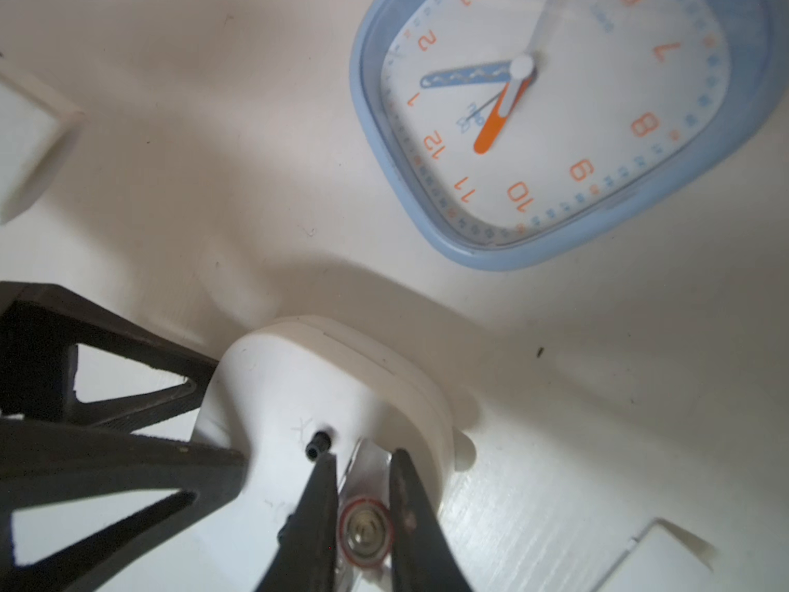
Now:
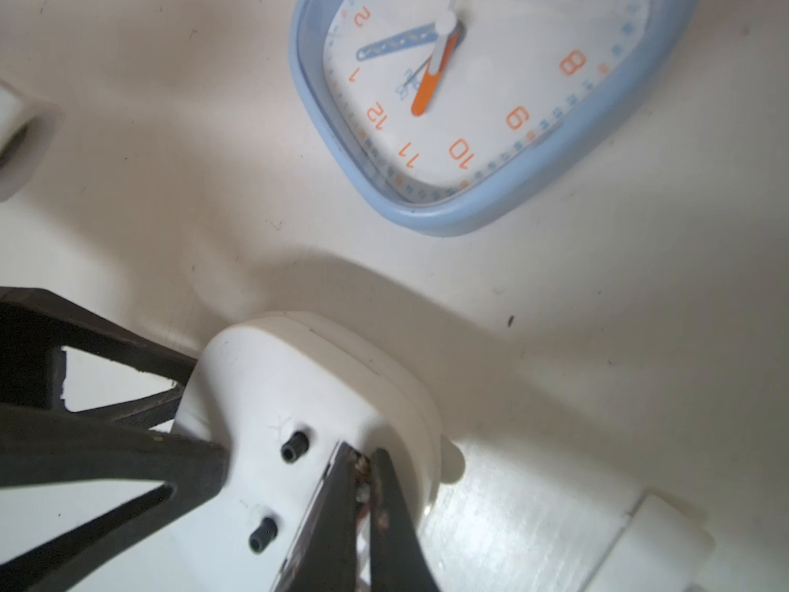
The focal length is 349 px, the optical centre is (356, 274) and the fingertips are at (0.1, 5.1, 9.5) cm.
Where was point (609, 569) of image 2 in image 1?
[610, 587]
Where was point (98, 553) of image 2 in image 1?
[126, 555]
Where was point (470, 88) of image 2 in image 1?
[536, 132]
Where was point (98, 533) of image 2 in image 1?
[125, 537]
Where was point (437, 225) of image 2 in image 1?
[492, 266]
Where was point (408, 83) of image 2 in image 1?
[471, 117]
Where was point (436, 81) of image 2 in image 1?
[503, 122]
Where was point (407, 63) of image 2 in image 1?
[472, 97]
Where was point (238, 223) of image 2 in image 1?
[263, 226]
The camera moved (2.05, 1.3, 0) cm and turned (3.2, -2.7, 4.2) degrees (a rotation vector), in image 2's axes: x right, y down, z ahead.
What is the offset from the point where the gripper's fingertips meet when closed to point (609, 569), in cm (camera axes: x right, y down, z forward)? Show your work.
Match in image 1: (610, 587)
Lens distortion: small
Corrected for the turn = (610, 587) rotated by (-3.2, 2.7, -4.2) degrees = (677, 615)
Shift in x = 677 - 609 = 68 px
Pixels from centre = 677 - 356 = 321 px
Depth = (focal length * move right - pixels from centre * move ahead) / shift = (349 * 2.05 - 321 * 0) / 68 = (715.45 - 0) / 68 = 715.45 / 68 = 10.5 cm
Right of the camera: about 7.6 cm
Down from the camera: about 8.3 cm
From the fingertips = (right, down, depth) - fingertips = (7.6, 8.3, 10.5) - (0.1, 5.1, 9.5) = (7.5, 3.2, 1.0) cm
Would closing now pinch that exact spot? no
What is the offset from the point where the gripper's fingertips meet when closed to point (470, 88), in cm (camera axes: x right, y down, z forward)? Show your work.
Match in image 1: (536, 132)
Lens distortion: small
Corrected for the turn = (536, 132) rotated by (-3.2, 2.7, -4.2) degrees = (543, 138)
Shift in x = 543 - 470 = 73 px
Pixels from centre = 543 - 356 = 187 px
Depth = (focal length * move right - pixels from centre * move ahead) / shift = (349 * 2.05 - 187 * 0) / 73 = (715.45 - 0) / 73 = 715.45 / 73 = 9.8 cm
Right of the camera: about 3.2 cm
Down from the camera: about -4.9 cm
From the fingertips = (right, down, depth) - fingertips = (3.2, -4.9, 9.8) - (0.1, 5.1, 9.5) = (3.1, -10.0, 0.3) cm
Would closing now pinch that exact spot? no
